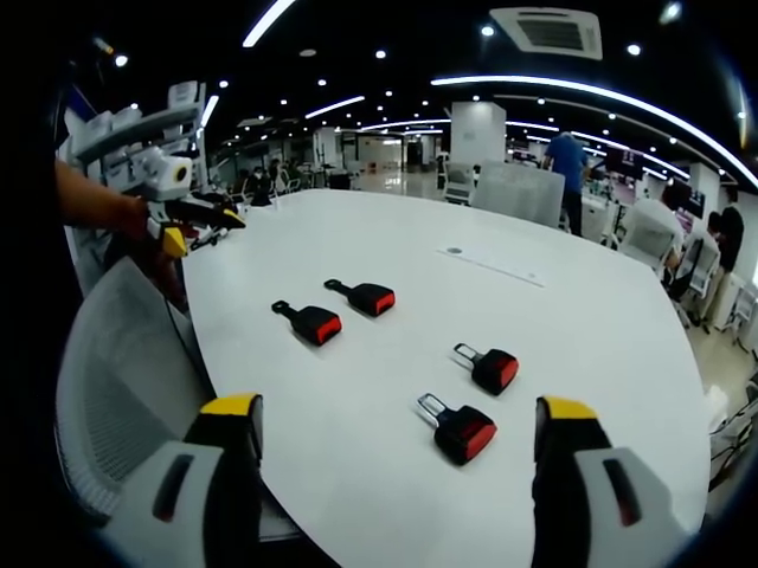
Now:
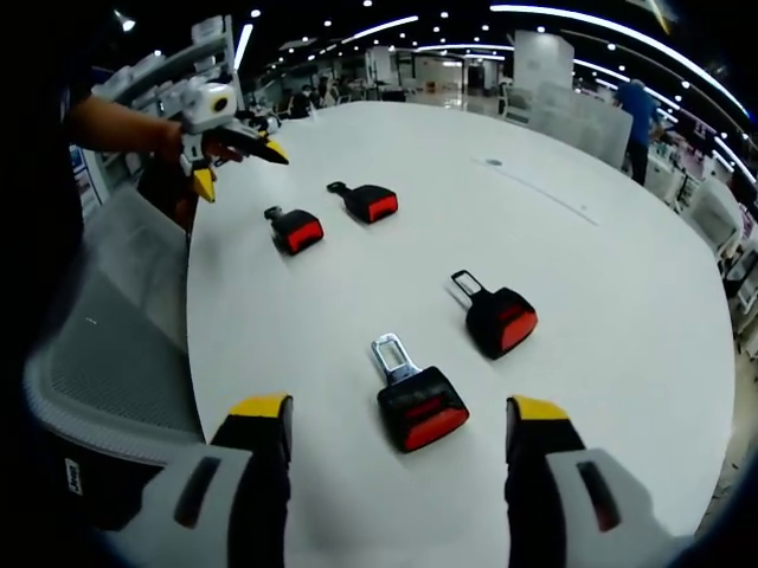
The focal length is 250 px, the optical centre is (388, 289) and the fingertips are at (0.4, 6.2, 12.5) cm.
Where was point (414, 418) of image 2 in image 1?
[467, 436]
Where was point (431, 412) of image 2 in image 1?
[476, 430]
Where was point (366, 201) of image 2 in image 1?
[370, 298]
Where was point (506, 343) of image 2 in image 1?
[503, 383]
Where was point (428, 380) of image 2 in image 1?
[466, 412]
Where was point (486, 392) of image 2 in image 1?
[499, 415]
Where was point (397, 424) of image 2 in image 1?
[453, 446]
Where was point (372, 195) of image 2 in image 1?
[373, 293]
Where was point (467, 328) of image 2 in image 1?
[473, 380]
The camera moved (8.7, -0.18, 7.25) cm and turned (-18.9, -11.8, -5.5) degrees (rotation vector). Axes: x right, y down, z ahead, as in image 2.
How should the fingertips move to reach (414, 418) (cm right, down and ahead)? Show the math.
Same point in image 1: (467, 436)
Lens distortion: too large to triangulate
Estimated depth: about 13.5 cm
Right of the camera: about 1.5 cm
Down from the camera: about 7.7 cm
Offset = (right, down, depth) - fingertips = (1.5, 7.7, 13.5) - (0.4, 6.2, 12.5) = (1.1, 1.5, 1.0) cm
Would the fingertips close on that exact spot? maybe
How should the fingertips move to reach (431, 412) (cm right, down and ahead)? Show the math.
Same point in image 1: (476, 430)
Lens distortion: too large to triangulate
Estimated depth: about 13.6 cm
Right of the camera: about 2.6 cm
Down from the camera: about 7.4 cm
Offset = (right, down, depth) - fingertips = (2.6, 7.4, 13.6) - (0.4, 6.2, 12.5) = (2.2, 1.2, 1.1) cm
Would the fingertips close on that exact spot? maybe
